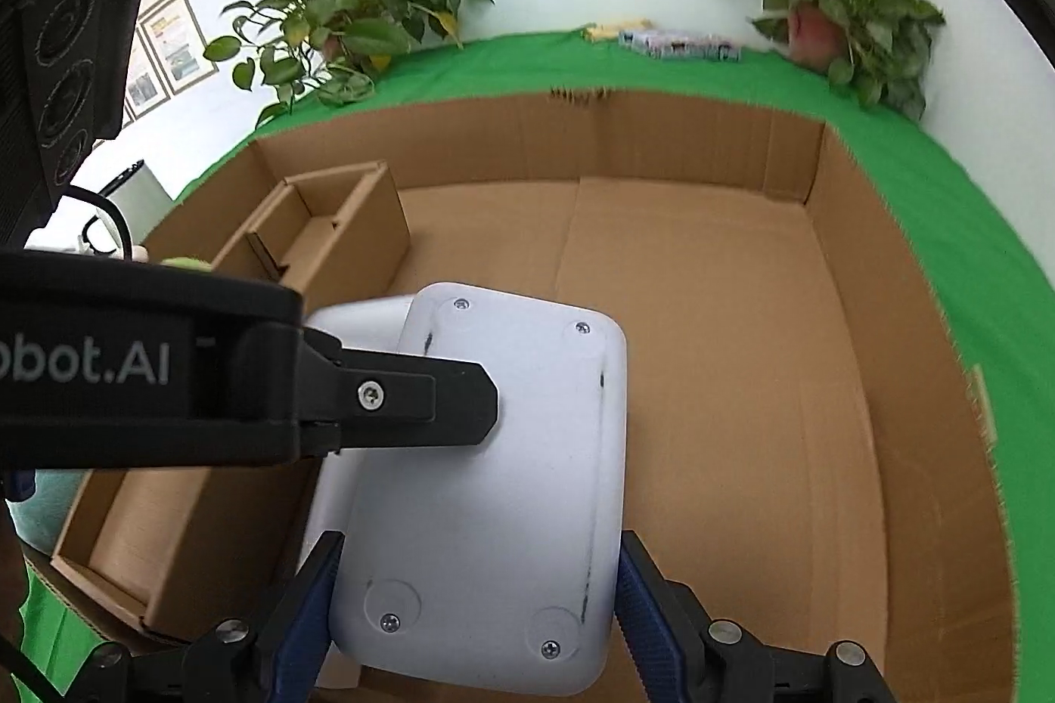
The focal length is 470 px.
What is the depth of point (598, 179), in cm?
31.3
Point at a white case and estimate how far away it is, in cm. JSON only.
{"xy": [479, 558], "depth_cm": 10.1}
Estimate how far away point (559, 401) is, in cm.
11.8
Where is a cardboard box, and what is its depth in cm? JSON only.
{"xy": [811, 479], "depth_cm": 16.8}
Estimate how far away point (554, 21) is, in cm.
75.9
